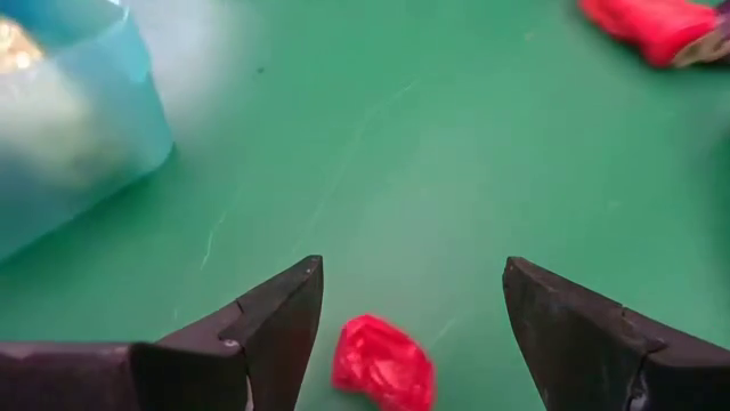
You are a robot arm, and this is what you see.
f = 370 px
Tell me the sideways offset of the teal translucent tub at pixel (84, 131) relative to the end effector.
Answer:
4.8 inches left, approximately.
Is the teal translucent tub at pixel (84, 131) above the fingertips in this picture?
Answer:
Yes.
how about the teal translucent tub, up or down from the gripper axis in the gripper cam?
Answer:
It has to go up to point at the teal translucent tub.
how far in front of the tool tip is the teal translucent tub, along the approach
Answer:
Around 1.9 inches to go.
